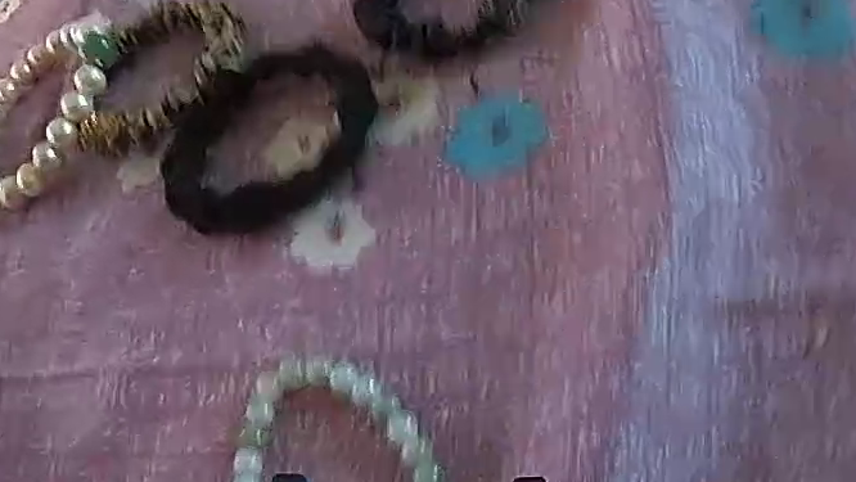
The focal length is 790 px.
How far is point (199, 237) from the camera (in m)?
0.189
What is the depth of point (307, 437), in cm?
15.6
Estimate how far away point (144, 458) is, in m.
0.166
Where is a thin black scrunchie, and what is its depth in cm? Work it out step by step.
Location: (240, 210)
Opposite edges: (165, 190), (372, 86)
Span in pixels = sqrt((372 - 165)^2 + (190 - 86)^2) = 232 px
Physical span ≈ 5.9 cm
Distance from the camera = focal length * physical span / span in pixels = 790 * 5.9 / 232 = 20.1 cm
